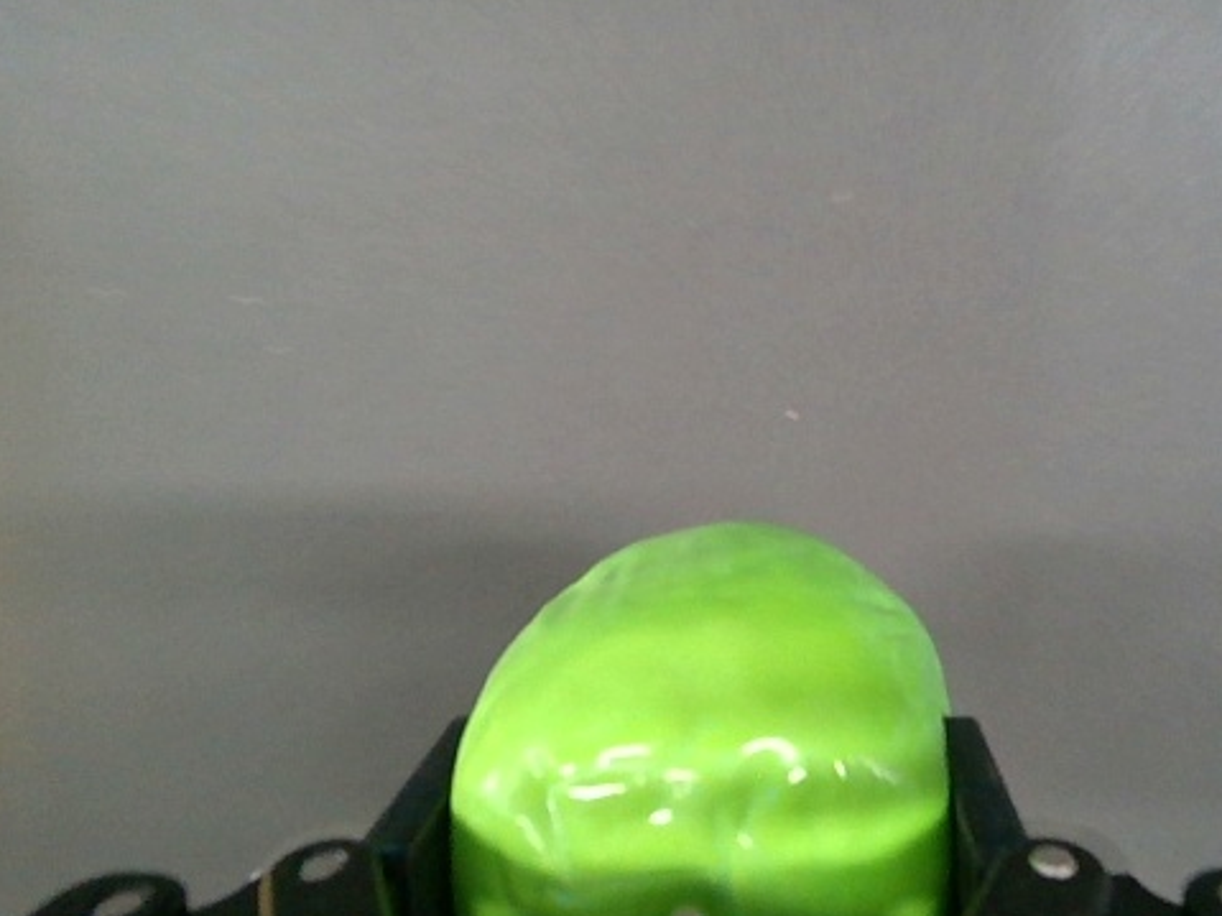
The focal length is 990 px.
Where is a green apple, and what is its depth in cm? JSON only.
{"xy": [697, 779], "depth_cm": 11.6}
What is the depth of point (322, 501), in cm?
29.0
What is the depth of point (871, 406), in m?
0.282
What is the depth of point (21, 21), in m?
0.275
